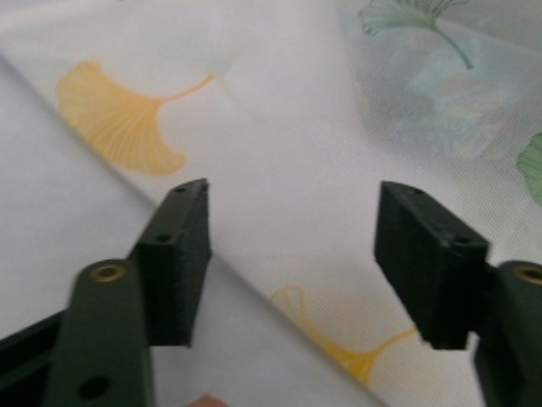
How far does the spot at x=393, y=334 sit from the spot at x=117, y=112?
[A] 88 mm [B] 140 mm
B
In this image, is the spot at x=329, y=384 over 200 mm away from the camera?
[A] No [B] Yes
A
Camera-to-spot at x=49, y=50 range?
[A] 270 mm [B] 166 mm
B
Need depth of the spot at x=77, y=199 from the camera.
[A] 262 mm [B] 134 mm [C] 69 mm [D] 35 mm
B
What is the direct line distance between the spot at x=166, y=319 and the spot at x=329, y=384?
[A] 33 mm [B] 48 mm [C] 69 mm [D] 23 mm
C
